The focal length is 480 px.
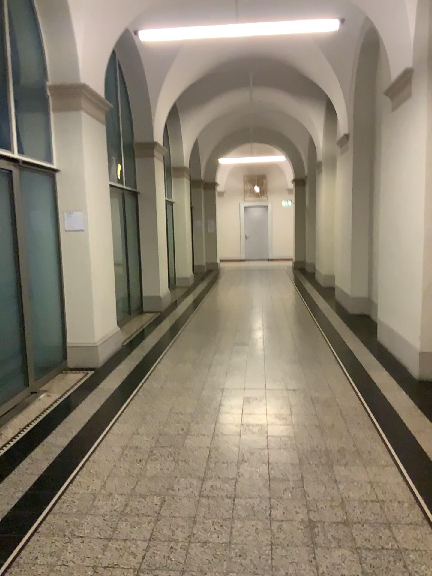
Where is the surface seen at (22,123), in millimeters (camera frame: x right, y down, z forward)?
(-1807, -1482, 4496)

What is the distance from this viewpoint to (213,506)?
8.64ft

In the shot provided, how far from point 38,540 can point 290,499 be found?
1.33 metres

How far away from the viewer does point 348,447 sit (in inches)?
128

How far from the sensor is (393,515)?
8.25ft

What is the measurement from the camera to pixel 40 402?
13.8 ft

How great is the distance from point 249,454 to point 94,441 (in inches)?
44.6

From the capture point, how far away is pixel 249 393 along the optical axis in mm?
4348

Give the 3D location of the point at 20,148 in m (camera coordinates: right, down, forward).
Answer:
(-1.81, -1.24, 4.45)

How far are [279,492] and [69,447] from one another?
1521mm

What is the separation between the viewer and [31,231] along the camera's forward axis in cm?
481

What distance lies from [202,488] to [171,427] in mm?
894

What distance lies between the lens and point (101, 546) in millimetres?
2338

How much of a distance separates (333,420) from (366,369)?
134cm

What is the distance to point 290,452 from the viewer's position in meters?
3.21

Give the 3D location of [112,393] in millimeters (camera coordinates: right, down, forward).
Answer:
(-953, 1041, 4453)

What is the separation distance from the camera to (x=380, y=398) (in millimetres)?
4082
